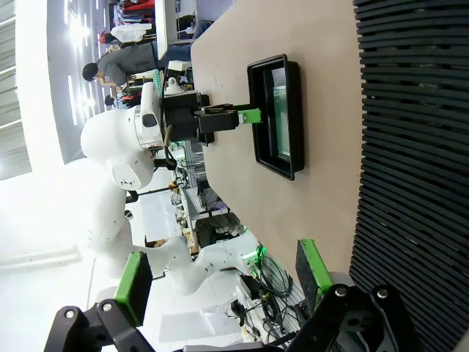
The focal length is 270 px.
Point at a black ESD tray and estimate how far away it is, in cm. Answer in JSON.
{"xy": [272, 76], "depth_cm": 44.2}
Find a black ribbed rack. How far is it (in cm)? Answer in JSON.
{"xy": [411, 247], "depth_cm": 21.4}
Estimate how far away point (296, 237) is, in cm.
48.2
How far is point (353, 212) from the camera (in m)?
0.321
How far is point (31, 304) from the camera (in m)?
3.052
